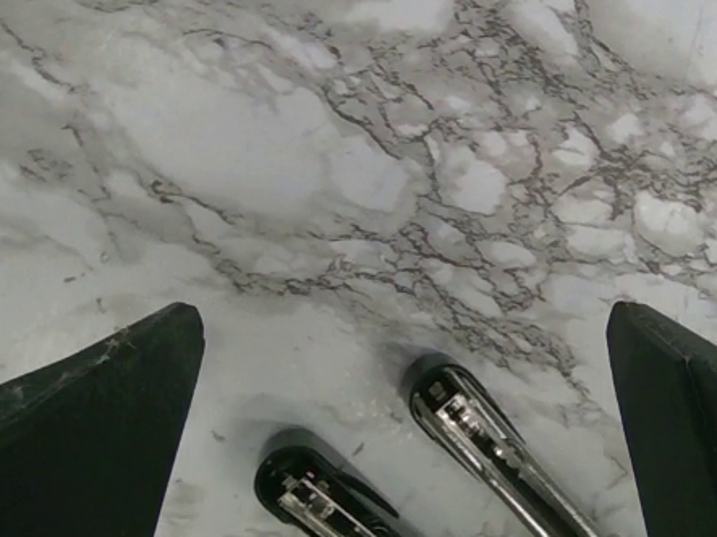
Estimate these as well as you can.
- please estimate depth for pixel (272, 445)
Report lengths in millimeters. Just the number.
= 286
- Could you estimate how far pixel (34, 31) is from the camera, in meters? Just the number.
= 0.240
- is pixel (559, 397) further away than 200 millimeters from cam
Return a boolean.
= true
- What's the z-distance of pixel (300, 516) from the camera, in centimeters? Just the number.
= 26.0
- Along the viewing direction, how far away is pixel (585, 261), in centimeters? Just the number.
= 29.1
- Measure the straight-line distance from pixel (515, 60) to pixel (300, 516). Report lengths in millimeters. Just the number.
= 190
